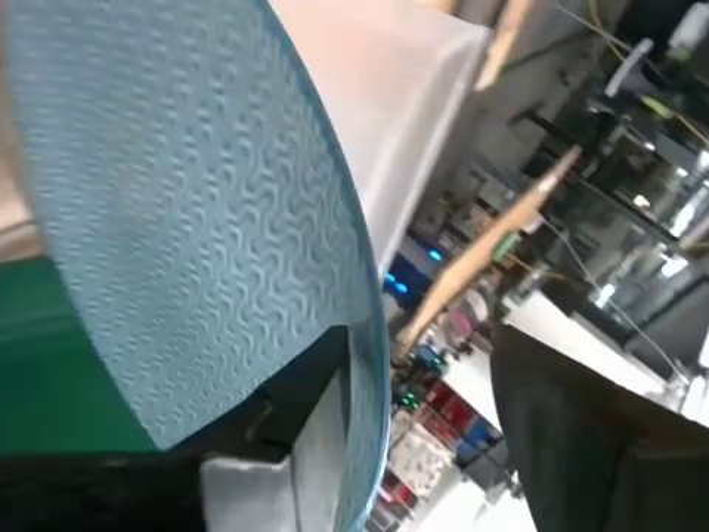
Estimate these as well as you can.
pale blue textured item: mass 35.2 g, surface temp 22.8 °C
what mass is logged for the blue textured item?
35.2 g
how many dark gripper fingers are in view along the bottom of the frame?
Two dark gripper fingers are in view.
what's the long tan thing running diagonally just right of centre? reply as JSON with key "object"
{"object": "piece of wood"}
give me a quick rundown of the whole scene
A gripper is in the foreground with a curved, pale blue textured sheet filling much of the left side. Behind it are a whitish plastic bin, something green at lower left and a piece of wood. The right side is a tilted, blurry view of a cluttered workspace with cables and equipment.
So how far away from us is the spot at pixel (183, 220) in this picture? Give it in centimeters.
12.9 cm
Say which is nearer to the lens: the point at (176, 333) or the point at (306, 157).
the point at (306, 157)
